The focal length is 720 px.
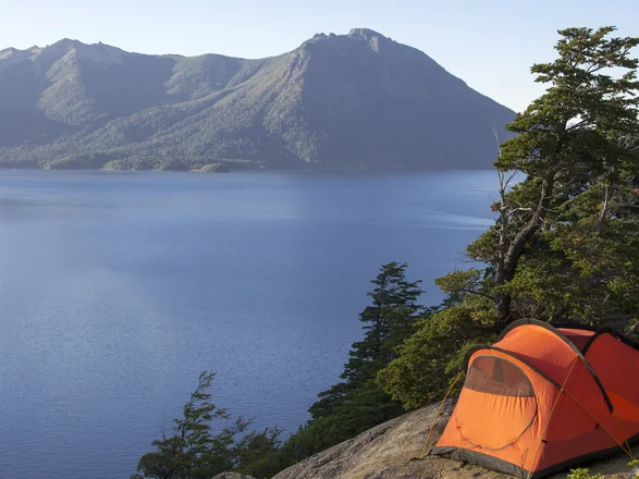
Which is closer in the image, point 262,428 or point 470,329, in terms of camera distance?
point 470,329

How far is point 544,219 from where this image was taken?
17794 millimetres

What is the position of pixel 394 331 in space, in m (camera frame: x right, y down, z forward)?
(2.85, 3.50, 27.60)

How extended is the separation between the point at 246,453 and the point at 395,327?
25.5ft

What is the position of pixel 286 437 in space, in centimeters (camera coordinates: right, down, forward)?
(-141, 853, 3122)

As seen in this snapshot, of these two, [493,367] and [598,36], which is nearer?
[493,367]

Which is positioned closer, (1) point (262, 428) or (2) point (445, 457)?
(2) point (445, 457)

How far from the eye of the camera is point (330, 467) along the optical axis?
14567 millimetres

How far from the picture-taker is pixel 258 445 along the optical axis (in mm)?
28020

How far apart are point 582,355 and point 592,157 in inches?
267

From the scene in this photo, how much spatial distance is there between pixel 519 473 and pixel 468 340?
590 centimetres

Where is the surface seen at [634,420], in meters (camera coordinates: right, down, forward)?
(5.10, 2.94, 11.90)

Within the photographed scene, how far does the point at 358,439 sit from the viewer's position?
15.9 meters

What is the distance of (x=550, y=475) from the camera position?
11226mm

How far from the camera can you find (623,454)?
1164 cm

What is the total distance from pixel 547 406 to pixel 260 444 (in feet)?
60.0

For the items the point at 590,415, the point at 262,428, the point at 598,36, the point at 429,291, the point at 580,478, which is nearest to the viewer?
the point at 580,478

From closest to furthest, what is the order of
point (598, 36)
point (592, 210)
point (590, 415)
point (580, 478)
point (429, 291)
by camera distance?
point (580, 478) → point (590, 415) → point (598, 36) → point (592, 210) → point (429, 291)

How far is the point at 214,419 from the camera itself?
32905 mm

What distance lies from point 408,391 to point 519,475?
5894mm

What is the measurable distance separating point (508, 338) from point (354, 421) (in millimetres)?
9886

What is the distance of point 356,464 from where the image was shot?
14.0 m

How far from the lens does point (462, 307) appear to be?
1780cm
